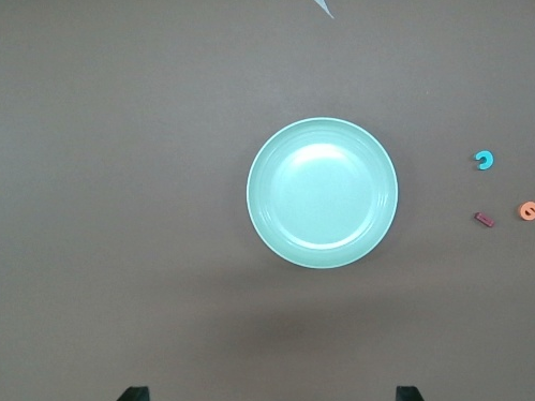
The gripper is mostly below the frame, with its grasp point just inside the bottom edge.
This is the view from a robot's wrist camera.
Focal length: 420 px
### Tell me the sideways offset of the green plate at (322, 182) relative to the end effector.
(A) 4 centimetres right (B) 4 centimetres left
(A) 4 centimetres right

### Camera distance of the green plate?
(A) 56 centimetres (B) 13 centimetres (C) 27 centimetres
(A) 56 centimetres

